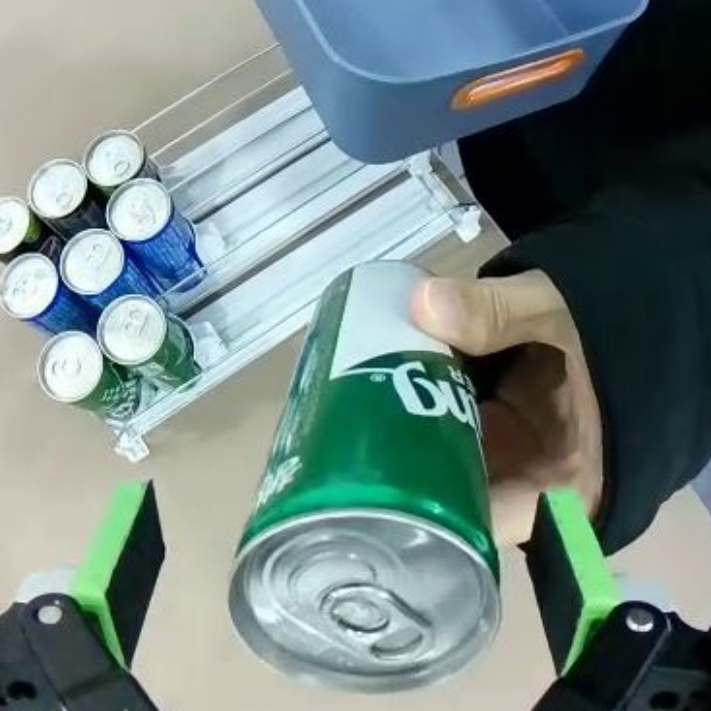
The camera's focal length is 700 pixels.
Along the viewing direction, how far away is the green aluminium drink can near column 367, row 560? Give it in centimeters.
about 14.0 centimeters
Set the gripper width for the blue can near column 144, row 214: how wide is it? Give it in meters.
about 0.050 meters
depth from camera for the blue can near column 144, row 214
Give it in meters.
about 0.509 meters
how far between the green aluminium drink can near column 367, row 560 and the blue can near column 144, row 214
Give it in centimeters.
about 41.7 centimeters
